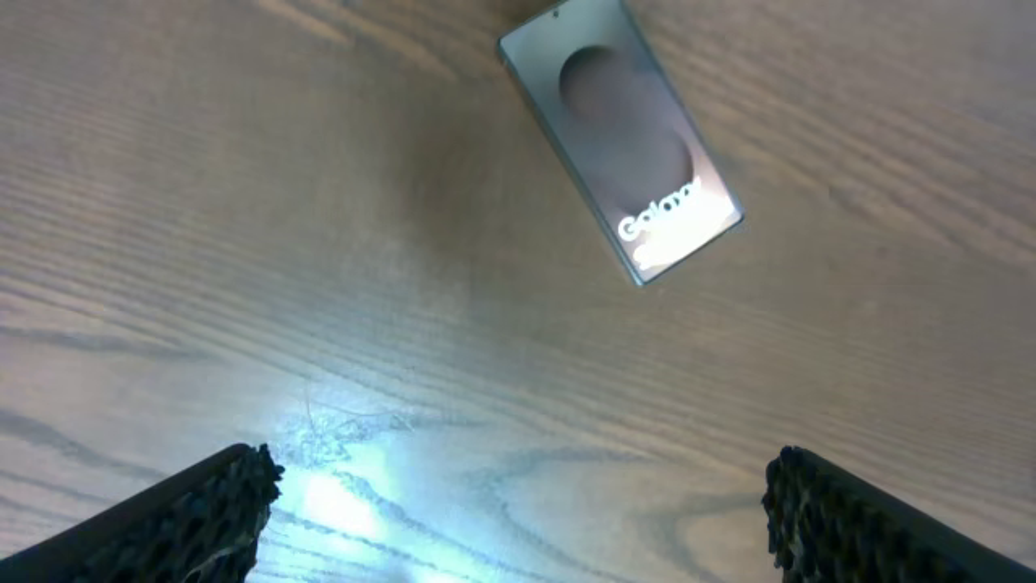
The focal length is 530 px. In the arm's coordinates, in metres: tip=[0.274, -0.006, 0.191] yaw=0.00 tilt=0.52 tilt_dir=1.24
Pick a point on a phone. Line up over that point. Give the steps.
Phone: at (617, 122)
Going straight down, the gripper lands at: (452, 362)
Offset right in the image ≈ 0.089 m
Offset up in the image ≈ 0.137 m
Image right, in the arm's axes = (cos(yaw), sin(yaw)) = (cos(0.00), sin(0.00)) = (1.000, 0.000)
Image up, in the arm's axes = (-sin(yaw), cos(yaw)) = (0.000, 1.000)
Move = offset right × image right + offset up × image up = 0.089 × (1.000, 0.000) + 0.137 × (0.000, 1.000) = (0.089, 0.137) m
Goal = tip + move = (0.274, -0.006) + (0.089, 0.137) = (0.363, 0.131) m
Distance to move = √(0.089² + 0.137²) = 0.163 m
Lined up to begin with (within 0.02 m)? 0.163 ≥ 0.02, so no
